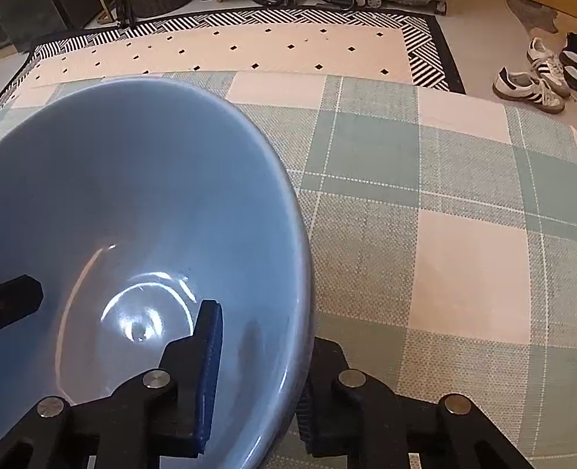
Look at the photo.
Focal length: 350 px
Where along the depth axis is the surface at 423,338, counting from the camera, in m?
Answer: 0.180 metres
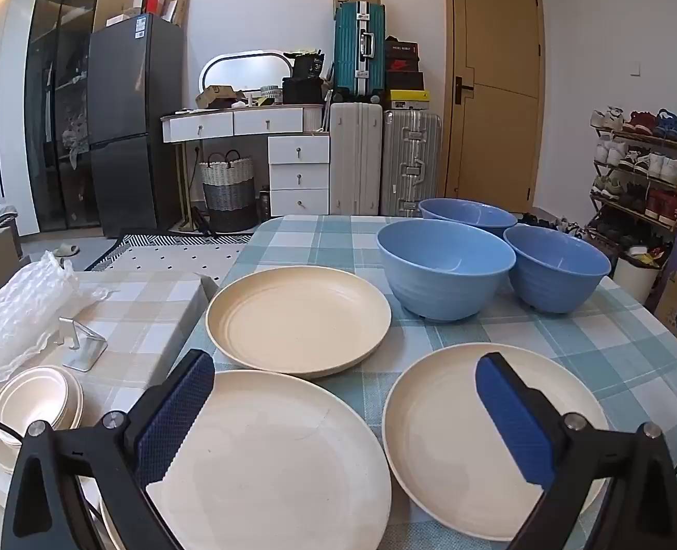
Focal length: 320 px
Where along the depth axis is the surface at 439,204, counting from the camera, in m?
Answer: 0.658 metres
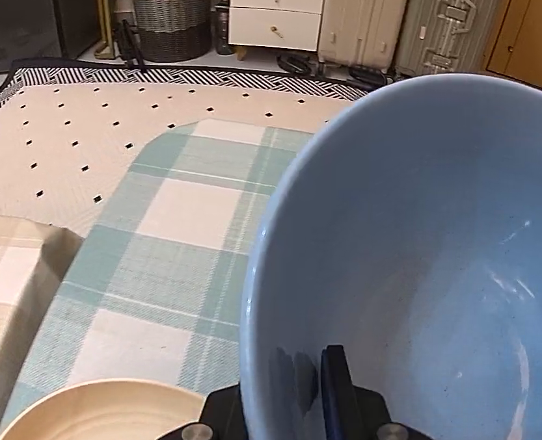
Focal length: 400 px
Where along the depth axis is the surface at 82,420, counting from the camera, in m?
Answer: 0.232 metres
